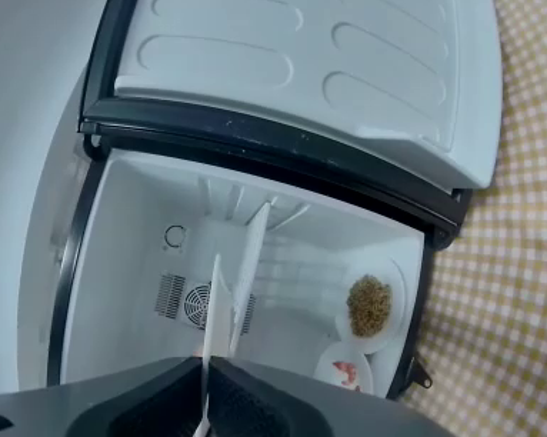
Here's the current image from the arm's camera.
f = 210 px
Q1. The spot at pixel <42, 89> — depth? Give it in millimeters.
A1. Around 865 millimeters

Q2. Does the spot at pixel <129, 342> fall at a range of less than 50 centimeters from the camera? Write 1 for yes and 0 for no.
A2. 1

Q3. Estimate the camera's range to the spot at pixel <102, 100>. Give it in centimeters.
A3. Around 15.5 centimeters

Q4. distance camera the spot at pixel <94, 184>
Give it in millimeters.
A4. Around 191 millimeters

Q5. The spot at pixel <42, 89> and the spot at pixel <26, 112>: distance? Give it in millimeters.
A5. Around 201 millimeters

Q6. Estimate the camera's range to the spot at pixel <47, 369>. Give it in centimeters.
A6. Around 12.3 centimeters

